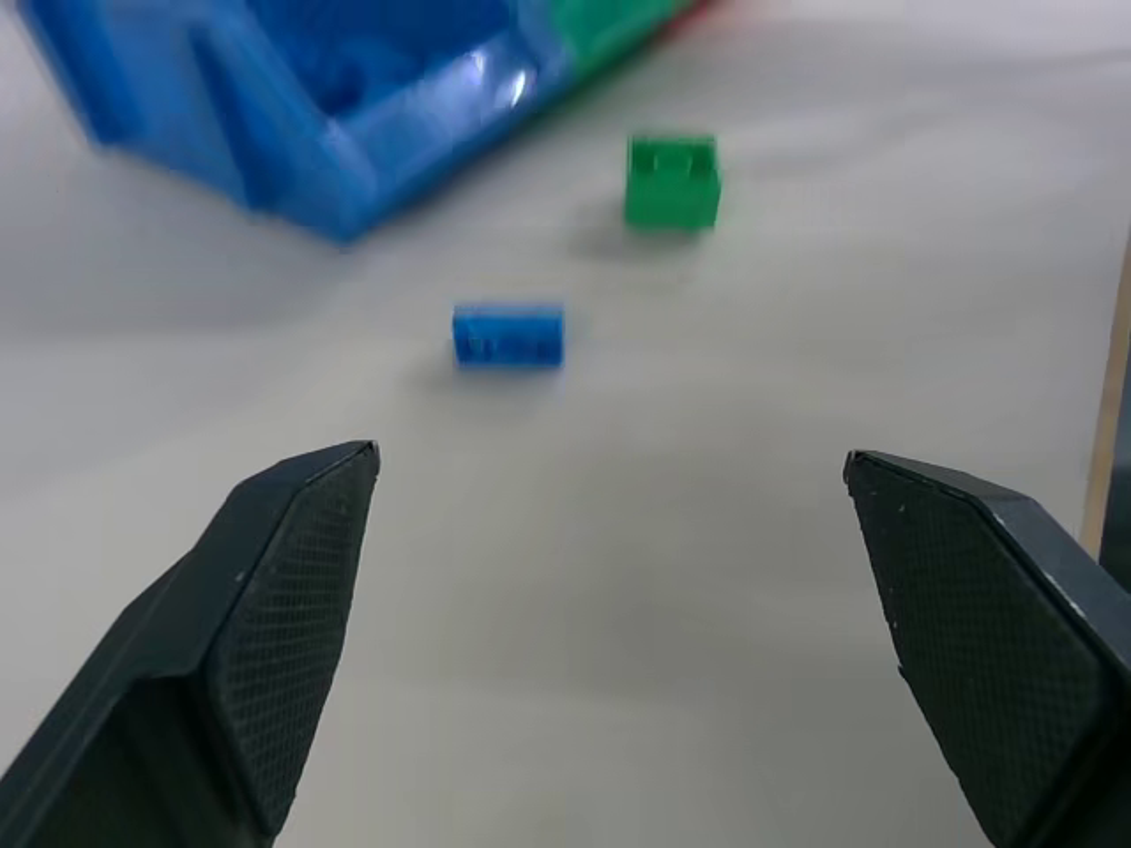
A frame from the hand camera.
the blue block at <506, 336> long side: 32 mm
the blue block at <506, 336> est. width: 18 mm
